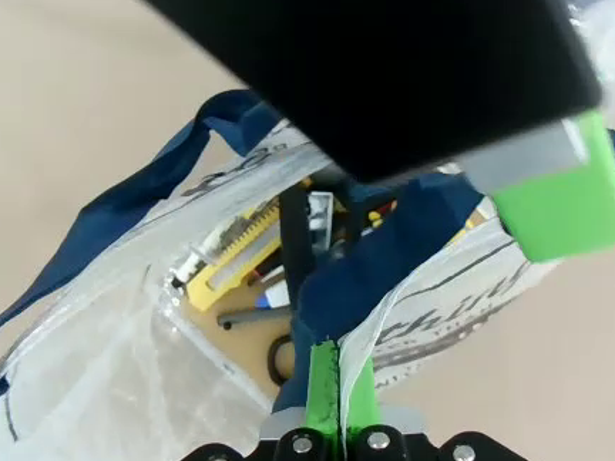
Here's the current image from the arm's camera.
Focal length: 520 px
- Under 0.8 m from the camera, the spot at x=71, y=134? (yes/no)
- yes
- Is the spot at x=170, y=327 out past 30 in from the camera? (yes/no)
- no
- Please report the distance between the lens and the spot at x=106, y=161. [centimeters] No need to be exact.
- approx. 39 cm
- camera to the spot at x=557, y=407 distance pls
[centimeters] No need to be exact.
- approx. 39 cm
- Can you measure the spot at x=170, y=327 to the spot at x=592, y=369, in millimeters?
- approx. 356 mm
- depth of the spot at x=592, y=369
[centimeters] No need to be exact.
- approx. 39 cm
